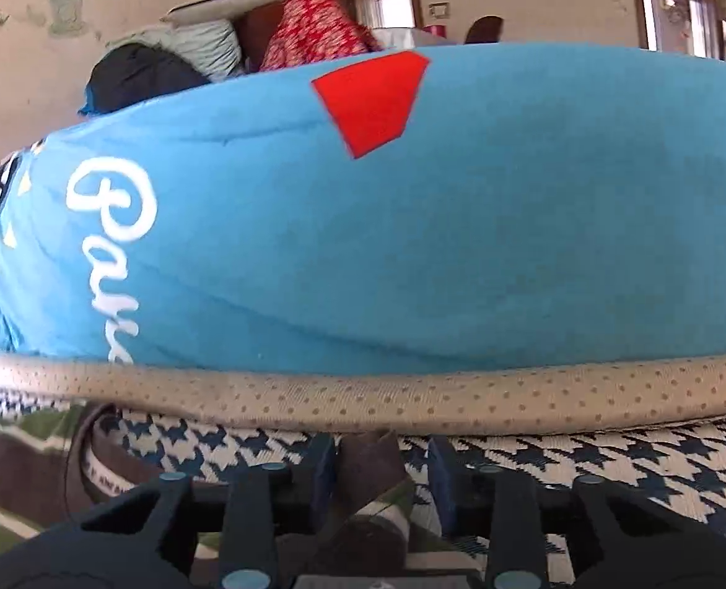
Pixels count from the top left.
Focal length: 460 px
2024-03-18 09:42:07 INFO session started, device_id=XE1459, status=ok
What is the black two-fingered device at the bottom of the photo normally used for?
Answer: It is used for grasping and moving objects.
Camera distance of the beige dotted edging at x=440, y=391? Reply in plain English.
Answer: Estimated at 20.3 centimetres.
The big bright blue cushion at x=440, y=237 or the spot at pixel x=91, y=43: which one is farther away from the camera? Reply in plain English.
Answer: The more distant is the spot at pixel x=91, y=43.
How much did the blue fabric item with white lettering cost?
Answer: Can't tell from the photo.
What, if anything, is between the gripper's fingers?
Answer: A bunched-up part of a dark brown and green striped cloth is between the fingers.
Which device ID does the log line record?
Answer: XE1459
